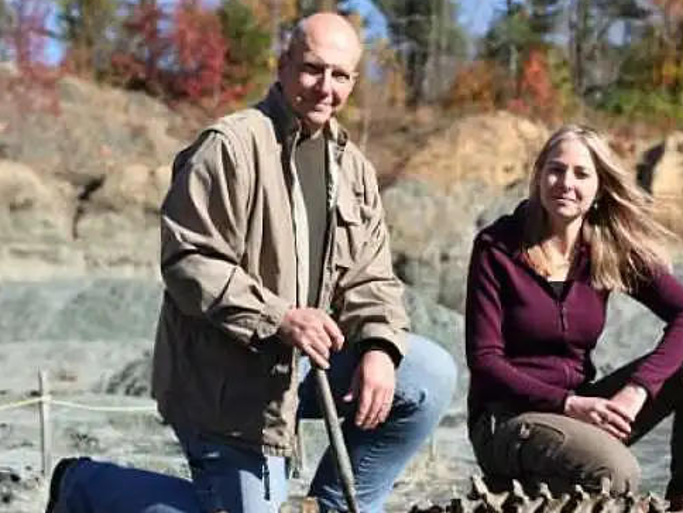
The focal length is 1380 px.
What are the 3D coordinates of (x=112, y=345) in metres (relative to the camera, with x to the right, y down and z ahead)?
(-2.91, 1.13, 17.50)

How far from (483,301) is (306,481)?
180 inches

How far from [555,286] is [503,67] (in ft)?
120

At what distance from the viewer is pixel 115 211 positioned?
24738 millimetres

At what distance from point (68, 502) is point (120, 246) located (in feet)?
67.1

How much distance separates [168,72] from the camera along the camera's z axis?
3724cm

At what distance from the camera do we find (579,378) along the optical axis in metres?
4.82

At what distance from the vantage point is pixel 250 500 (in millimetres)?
4316

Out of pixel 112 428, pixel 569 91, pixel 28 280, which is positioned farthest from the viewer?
pixel 569 91

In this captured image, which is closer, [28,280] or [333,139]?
[333,139]

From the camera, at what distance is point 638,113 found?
35.8m

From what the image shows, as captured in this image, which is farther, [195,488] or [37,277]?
[37,277]

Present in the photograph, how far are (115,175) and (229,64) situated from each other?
41.4 feet

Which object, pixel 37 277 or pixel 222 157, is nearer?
pixel 222 157

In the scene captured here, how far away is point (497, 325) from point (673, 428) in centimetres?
74

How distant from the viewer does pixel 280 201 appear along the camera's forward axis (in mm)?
4322

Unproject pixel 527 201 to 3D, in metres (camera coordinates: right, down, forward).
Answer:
(0.67, -0.20, 5.00)

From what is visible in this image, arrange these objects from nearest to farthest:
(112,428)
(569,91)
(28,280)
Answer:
(112,428) < (28,280) < (569,91)

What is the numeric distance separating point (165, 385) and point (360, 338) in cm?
63

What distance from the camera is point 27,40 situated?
119ft

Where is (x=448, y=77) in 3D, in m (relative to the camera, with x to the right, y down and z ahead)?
(3.38, -5.69, 44.23)

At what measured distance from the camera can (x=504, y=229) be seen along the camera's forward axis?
4.92 m

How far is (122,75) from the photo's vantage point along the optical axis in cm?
3698
